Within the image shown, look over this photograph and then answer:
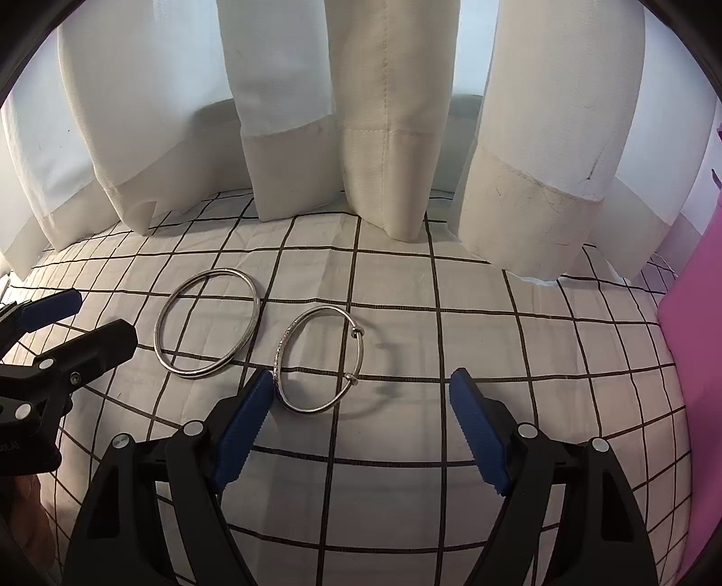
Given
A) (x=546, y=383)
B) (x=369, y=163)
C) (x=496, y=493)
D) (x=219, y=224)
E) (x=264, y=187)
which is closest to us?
(x=496, y=493)

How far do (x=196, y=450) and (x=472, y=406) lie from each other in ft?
0.296

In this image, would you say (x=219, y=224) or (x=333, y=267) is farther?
(x=219, y=224)

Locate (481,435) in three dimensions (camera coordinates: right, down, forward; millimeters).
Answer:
(39, 42, 78)

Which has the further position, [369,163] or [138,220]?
[138,220]

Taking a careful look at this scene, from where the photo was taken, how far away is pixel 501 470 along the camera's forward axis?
2.40 inches

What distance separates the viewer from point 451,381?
109mm

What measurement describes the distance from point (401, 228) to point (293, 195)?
0.252 ft

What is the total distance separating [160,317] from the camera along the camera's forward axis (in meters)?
0.137

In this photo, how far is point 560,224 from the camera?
112 millimetres

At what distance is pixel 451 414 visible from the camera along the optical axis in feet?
0.360

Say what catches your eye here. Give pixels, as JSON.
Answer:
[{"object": "pink plastic box", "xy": [695, 361]}, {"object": "large plain bangle", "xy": [159, 325]}]

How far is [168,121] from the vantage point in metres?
0.139

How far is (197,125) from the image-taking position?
6.48 inches

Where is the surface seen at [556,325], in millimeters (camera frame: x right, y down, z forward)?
(114, 11, 135)

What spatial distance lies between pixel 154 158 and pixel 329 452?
228 mm

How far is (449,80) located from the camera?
98mm

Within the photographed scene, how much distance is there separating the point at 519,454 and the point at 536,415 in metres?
0.057
